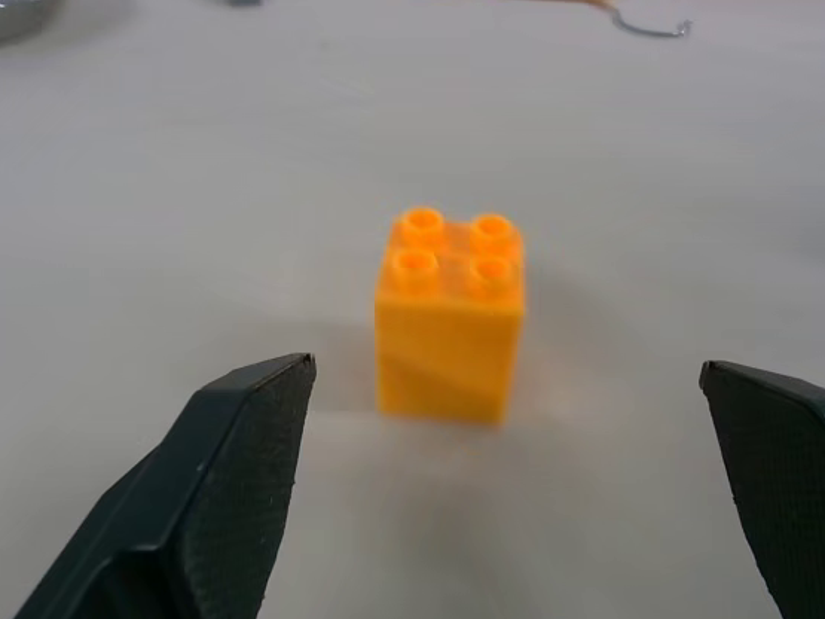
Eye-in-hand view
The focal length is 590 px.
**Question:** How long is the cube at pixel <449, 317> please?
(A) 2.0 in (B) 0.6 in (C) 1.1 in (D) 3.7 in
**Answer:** A

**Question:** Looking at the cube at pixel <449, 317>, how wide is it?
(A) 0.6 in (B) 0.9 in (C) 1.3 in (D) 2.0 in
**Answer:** C

